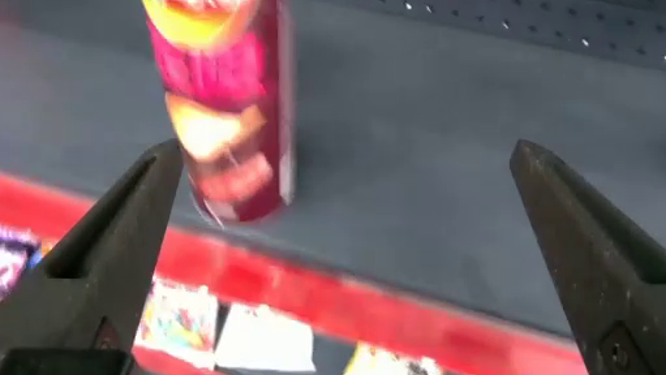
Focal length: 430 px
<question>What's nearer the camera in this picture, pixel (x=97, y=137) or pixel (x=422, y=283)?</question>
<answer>pixel (x=422, y=283)</answer>
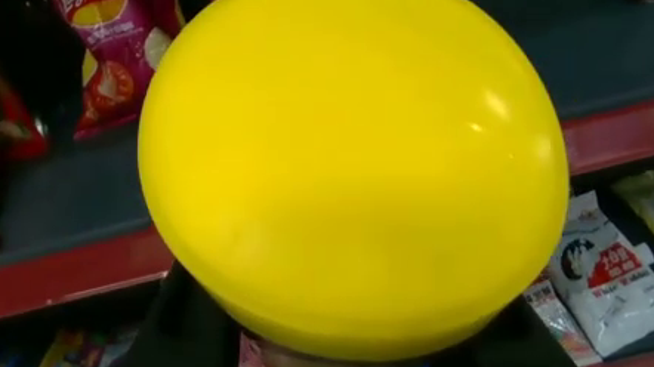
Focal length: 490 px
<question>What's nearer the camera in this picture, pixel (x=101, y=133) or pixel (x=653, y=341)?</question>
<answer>pixel (x=101, y=133)</answer>
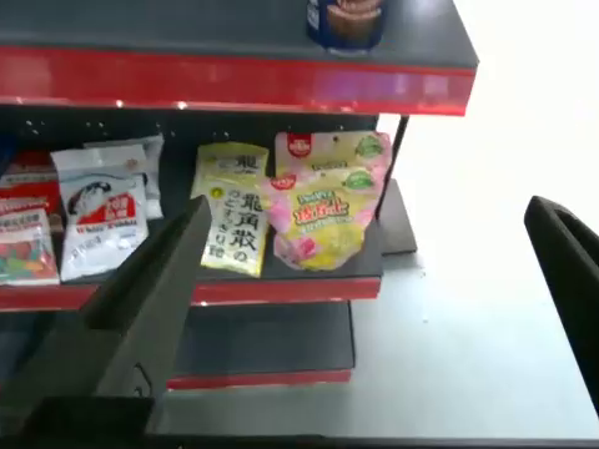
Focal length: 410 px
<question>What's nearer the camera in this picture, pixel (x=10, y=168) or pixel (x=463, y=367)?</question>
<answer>pixel (x=10, y=168)</answer>
